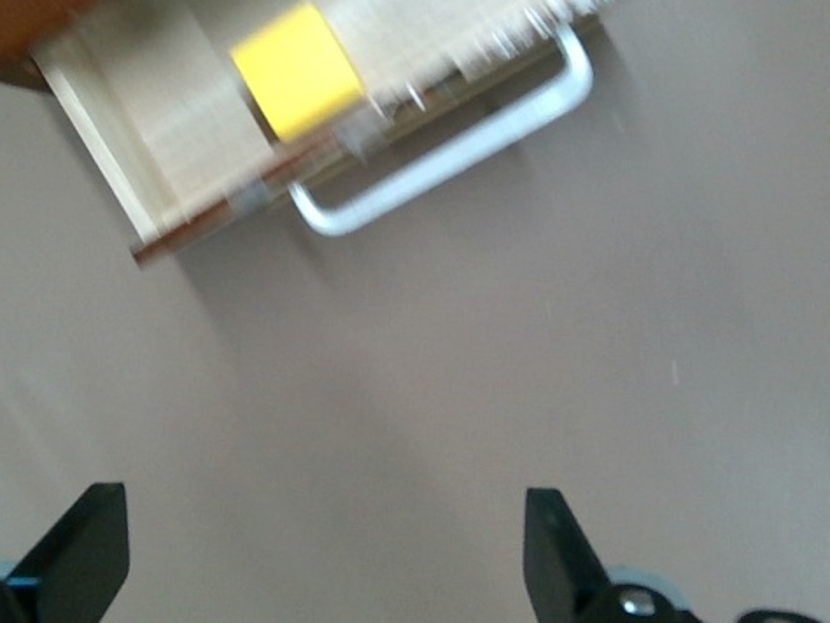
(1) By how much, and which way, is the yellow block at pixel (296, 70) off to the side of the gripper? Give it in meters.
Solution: 0.028 left
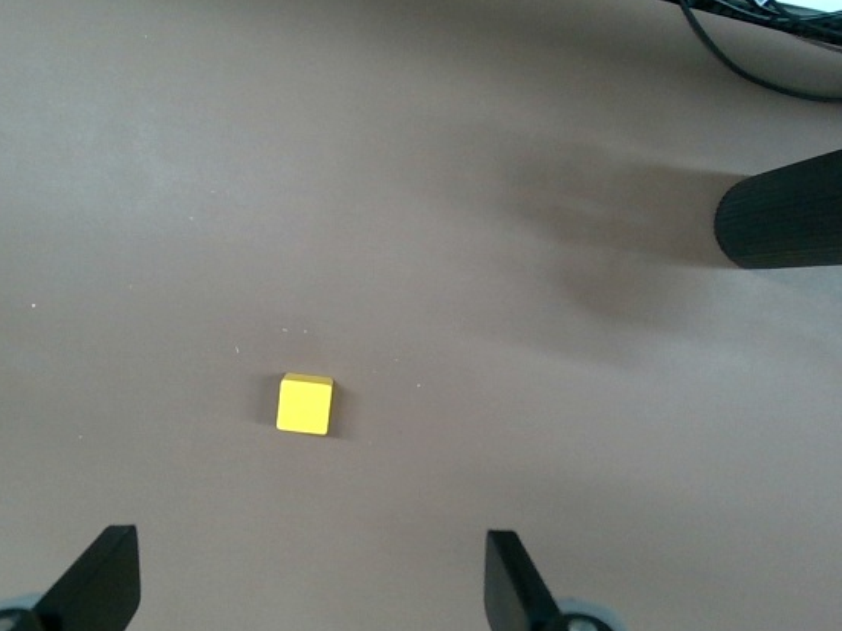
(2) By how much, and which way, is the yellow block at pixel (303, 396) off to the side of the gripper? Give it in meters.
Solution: 0.037 left
